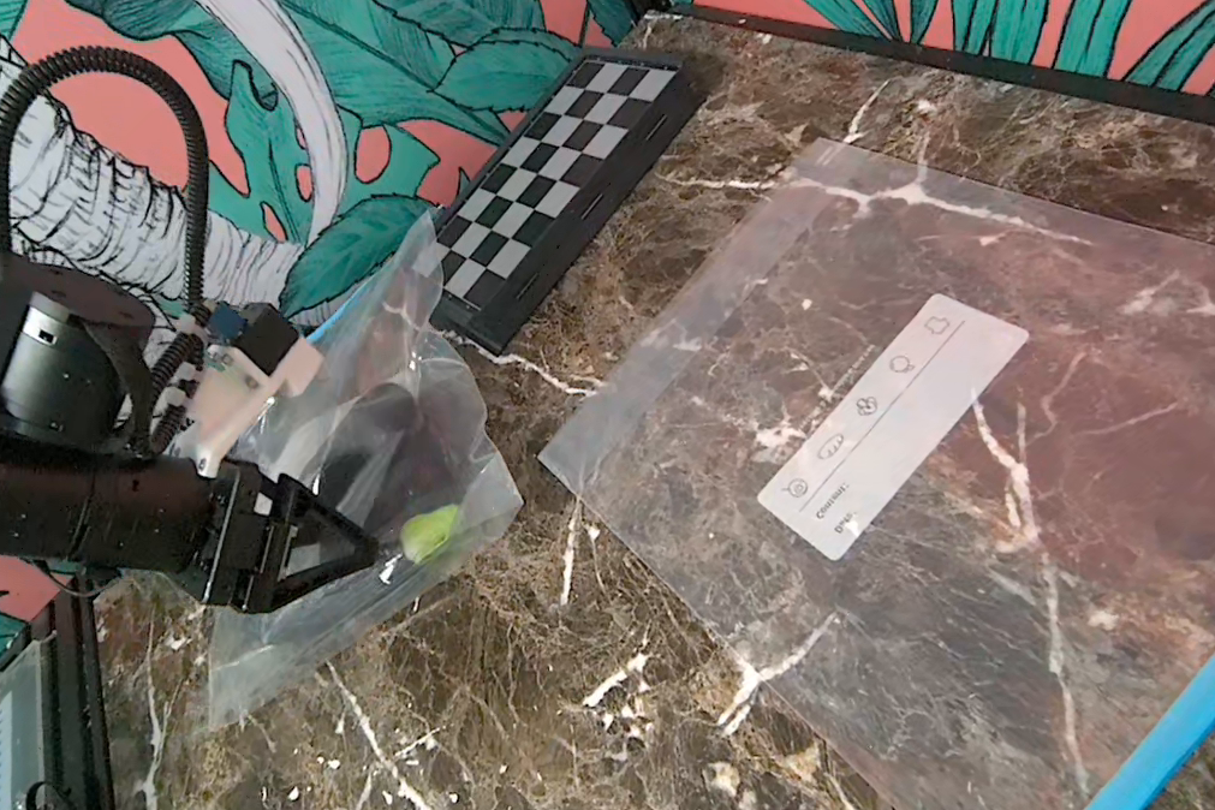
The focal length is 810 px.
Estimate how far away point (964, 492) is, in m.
0.362
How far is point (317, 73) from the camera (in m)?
0.662
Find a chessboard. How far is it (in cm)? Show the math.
Location: (590, 140)
Opposite edges: (439, 326), (652, 58)
Size in the image = sqrt((652 - 439)^2 + (326 - 58)^2) = 342 px
Actual size ≈ 25.1 cm
Depth = focal length * actual size / size in the image = 810 * 25.1 / 342 = 59.4 cm
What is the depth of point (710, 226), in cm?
54.1
